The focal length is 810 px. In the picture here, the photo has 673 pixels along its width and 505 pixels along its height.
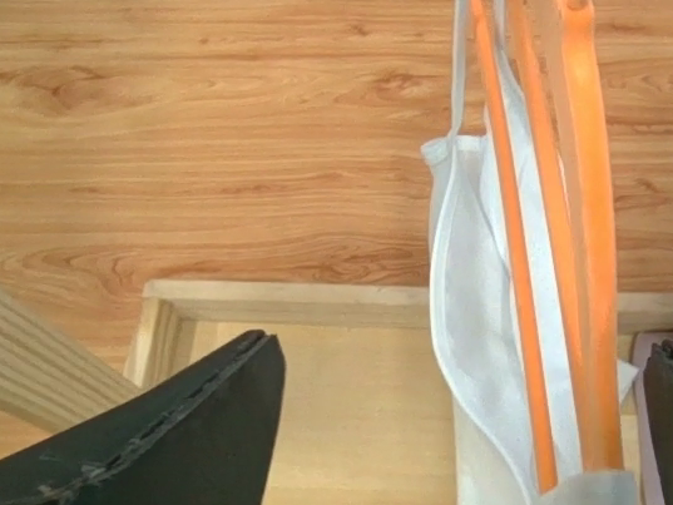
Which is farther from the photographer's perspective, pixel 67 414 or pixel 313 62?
pixel 313 62

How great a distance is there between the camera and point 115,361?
0.670m

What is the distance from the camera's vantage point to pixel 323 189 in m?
0.710

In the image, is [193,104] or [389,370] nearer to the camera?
[389,370]

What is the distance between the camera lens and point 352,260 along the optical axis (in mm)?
677

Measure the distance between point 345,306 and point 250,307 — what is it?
7.4 cm

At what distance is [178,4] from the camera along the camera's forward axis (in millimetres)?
826

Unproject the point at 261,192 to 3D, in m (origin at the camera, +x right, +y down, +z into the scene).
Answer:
(-0.061, -0.052, 0.718)

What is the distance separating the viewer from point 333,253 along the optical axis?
68.2 centimetres

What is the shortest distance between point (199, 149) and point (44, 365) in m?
0.345

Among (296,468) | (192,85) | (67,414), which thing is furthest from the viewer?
(192,85)

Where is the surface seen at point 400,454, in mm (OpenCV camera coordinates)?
(49, 149, 597)

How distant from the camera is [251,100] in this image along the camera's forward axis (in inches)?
29.99

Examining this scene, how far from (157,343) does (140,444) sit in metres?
0.537

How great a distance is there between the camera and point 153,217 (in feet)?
2.375

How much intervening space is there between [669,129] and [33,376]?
1.777 feet

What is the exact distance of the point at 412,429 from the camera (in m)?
0.603
